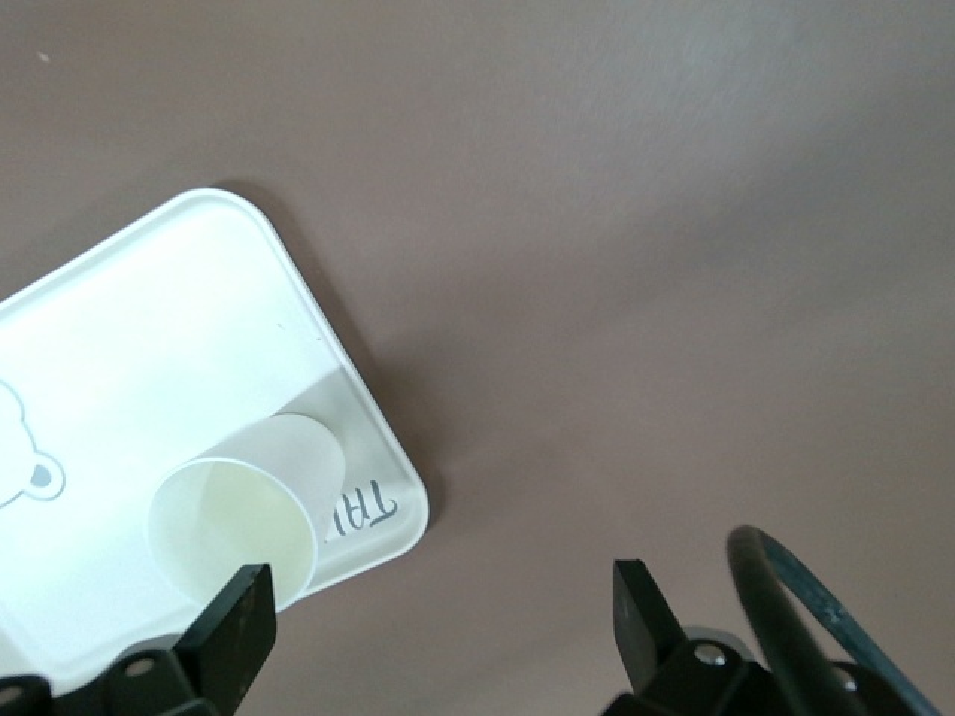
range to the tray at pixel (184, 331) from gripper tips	21.8 cm
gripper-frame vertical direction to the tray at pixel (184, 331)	up
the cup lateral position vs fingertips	12.1 cm left
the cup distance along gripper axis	10.8 cm
